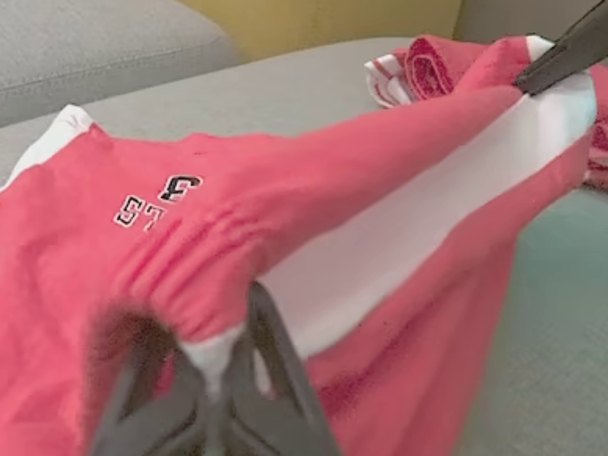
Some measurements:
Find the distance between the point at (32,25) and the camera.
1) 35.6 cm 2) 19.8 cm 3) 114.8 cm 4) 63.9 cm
4
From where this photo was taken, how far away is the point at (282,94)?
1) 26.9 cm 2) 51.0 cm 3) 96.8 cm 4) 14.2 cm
2
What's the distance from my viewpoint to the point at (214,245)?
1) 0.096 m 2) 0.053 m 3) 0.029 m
1
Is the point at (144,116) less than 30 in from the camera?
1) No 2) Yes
2
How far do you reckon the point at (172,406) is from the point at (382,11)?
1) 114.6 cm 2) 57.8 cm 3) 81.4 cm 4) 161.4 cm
3
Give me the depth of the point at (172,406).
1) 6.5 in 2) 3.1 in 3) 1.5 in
2
